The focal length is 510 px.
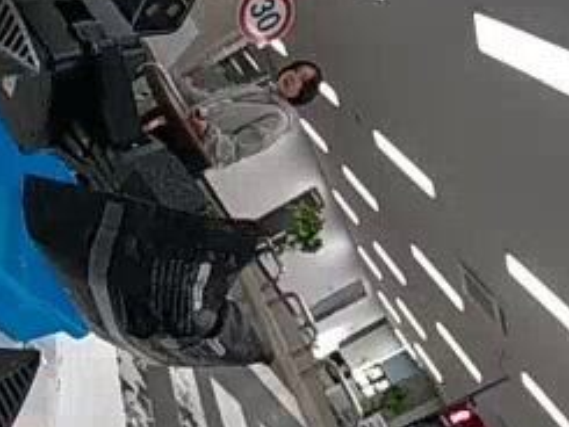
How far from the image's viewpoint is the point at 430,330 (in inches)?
323.67

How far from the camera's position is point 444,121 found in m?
4.647

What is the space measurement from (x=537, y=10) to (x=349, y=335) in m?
6.691

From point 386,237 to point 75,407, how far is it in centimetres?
757.6

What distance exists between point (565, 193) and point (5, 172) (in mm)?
3722

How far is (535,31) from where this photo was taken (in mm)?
2997

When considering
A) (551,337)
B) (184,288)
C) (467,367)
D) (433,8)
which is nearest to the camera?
(184,288)

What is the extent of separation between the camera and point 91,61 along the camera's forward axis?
24.7 centimetres

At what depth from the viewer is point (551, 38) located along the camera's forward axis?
2.906 meters

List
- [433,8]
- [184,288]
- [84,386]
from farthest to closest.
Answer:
[433,8]
[84,386]
[184,288]

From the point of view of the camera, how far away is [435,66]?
14.067 feet

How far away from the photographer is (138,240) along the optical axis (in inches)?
9.30

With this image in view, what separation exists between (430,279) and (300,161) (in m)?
2.779

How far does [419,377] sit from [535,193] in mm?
5753

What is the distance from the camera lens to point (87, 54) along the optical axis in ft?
0.805

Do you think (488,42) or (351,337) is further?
(351,337)

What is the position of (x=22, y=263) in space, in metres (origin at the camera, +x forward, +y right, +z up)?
(0.522, -0.289, -0.055)

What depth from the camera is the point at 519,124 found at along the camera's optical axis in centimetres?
362.0

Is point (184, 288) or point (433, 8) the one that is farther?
point (433, 8)

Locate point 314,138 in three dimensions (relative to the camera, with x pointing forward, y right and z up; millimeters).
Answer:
(8334, 457, 1233)

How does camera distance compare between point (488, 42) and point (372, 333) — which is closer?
point (488, 42)

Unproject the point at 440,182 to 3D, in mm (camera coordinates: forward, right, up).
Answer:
(5433, 1576, 327)

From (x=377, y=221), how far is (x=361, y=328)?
2.097 metres
